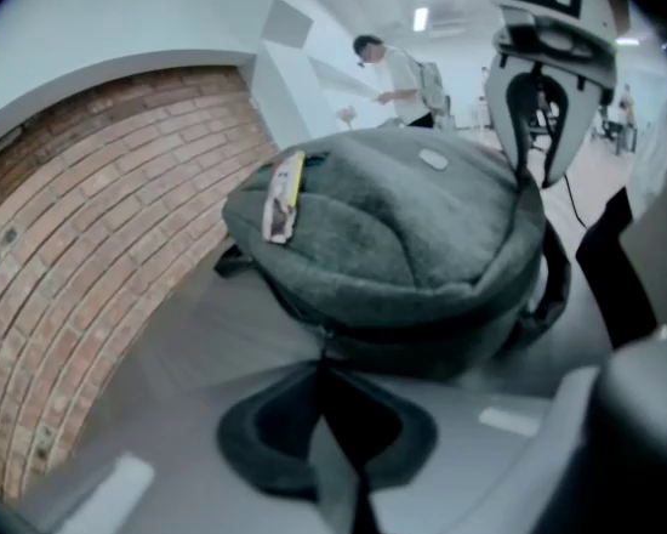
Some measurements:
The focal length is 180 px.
[request] How far off is point (204,337) from whoever took this picture in meters?
[reply] 0.230 m.
[request] Give me the depth of point (160,288). I need it in meters.
[reply] 0.394 m.
[request] How far from the camera would you say point (326,128) is in meters?
[reply] 0.886 m.
[request] Distance of point (167,271) from the lens in meters?
[reply] 0.416 m.
[request] From where this photo was taken, how far away is point (215,179) in meters?
[reply] 0.550 m.
